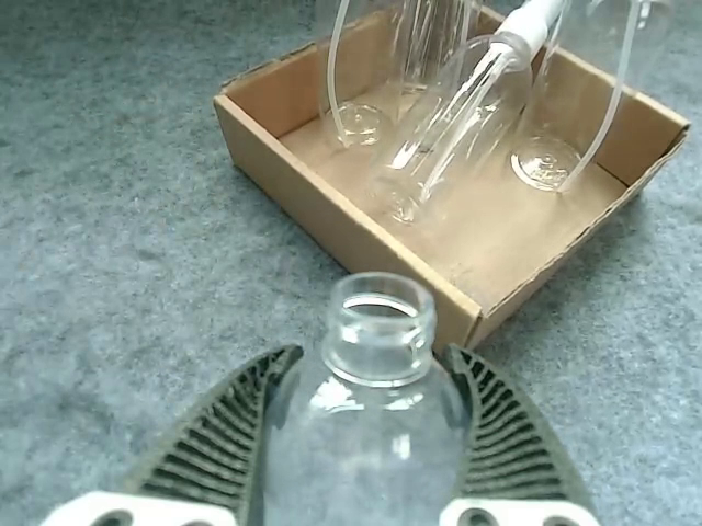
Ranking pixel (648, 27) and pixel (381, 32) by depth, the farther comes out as pixel (381, 32).
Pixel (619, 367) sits 20 centimetres from the camera.
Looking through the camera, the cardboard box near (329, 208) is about 19 centimetres away.
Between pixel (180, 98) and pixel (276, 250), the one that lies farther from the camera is pixel (180, 98).
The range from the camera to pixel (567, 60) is 23 centimetres.
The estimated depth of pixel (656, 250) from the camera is 24 centimetres.
